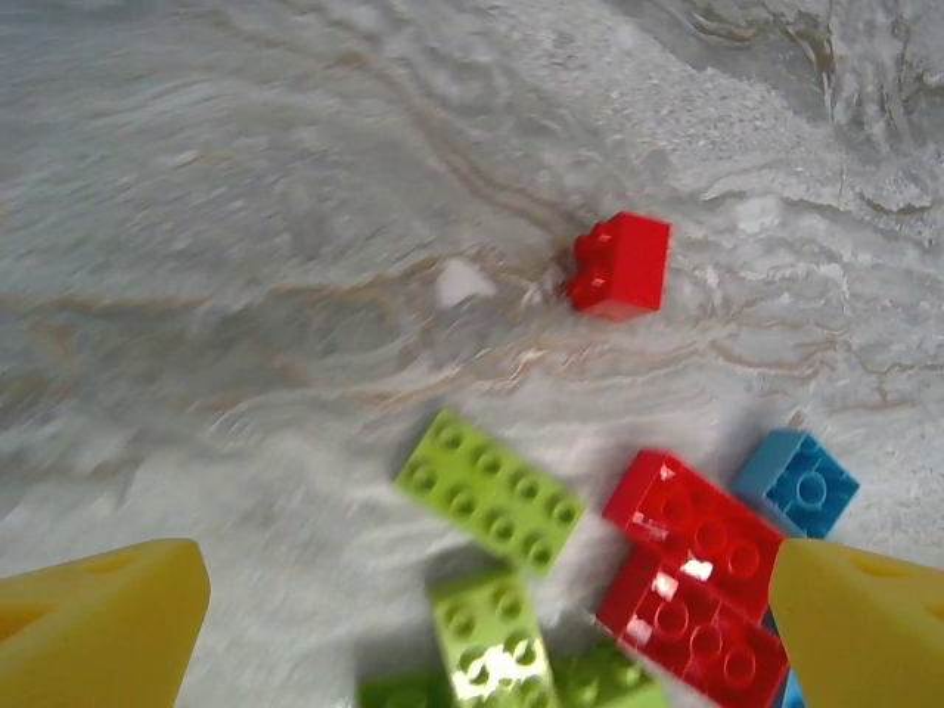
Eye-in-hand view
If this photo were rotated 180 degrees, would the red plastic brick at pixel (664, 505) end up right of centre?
No
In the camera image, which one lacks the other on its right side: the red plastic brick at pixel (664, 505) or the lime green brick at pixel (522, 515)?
The red plastic brick
